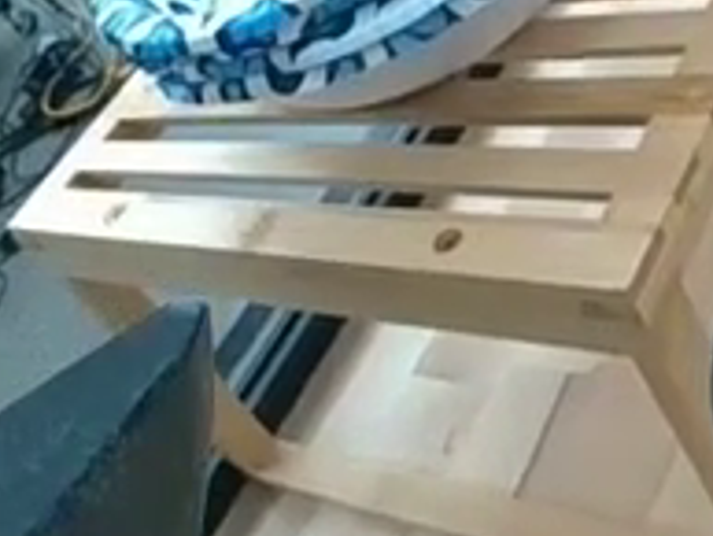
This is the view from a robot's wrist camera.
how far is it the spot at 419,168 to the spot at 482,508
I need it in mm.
Approximately 171mm.
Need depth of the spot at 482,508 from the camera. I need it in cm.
Approximately 45.8cm.
